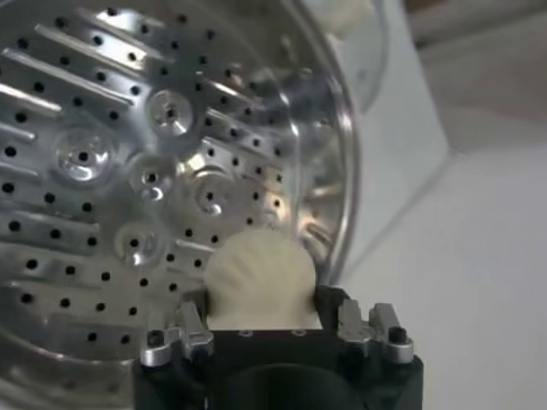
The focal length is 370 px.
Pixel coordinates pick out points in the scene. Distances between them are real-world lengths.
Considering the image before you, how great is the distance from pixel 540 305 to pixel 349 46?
15.75 inches

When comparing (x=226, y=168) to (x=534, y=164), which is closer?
(x=226, y=168)

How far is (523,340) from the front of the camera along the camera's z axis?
377 mm

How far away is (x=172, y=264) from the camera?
29.4cm

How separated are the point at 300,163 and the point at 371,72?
1.012 feet

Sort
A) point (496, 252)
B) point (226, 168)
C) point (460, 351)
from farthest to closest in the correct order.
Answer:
point (496, 252), point (460, 351), point (226, 168)

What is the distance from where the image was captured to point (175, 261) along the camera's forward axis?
29.5 cm

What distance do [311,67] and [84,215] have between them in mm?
208

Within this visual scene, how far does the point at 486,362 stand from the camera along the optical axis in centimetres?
37.3

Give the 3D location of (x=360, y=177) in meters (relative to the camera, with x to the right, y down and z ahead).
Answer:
(0.070, -0.022, 0.306)

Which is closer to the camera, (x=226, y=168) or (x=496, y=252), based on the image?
(x=226, y=168)

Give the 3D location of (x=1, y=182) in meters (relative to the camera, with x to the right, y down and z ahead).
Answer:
(-0.177, -0.015, 0.227)

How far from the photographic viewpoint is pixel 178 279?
0.30 meters

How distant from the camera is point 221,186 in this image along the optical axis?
315 mm

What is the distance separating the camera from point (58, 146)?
0.25 meters

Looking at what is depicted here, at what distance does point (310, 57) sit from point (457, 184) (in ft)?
1.54

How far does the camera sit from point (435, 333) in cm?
42.1
